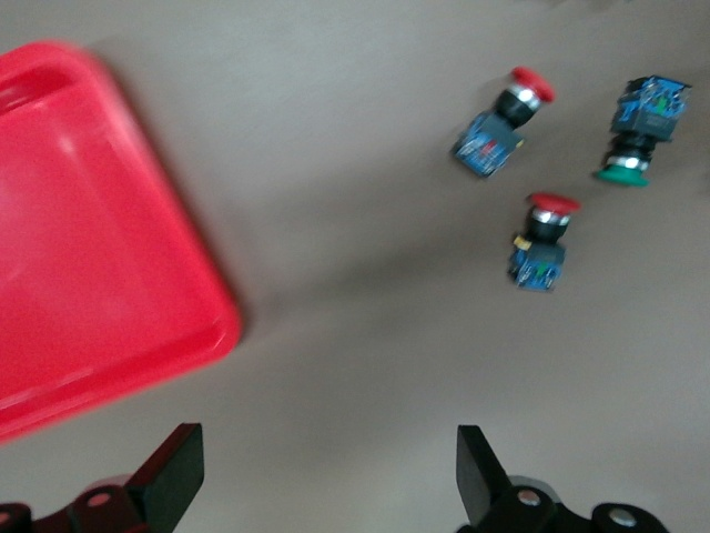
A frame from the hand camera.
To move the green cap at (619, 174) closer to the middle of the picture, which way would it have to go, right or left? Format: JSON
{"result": "left"}

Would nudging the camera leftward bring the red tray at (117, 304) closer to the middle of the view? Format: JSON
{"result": "yes"}

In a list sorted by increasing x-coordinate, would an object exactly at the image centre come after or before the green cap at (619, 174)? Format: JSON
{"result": "before"}

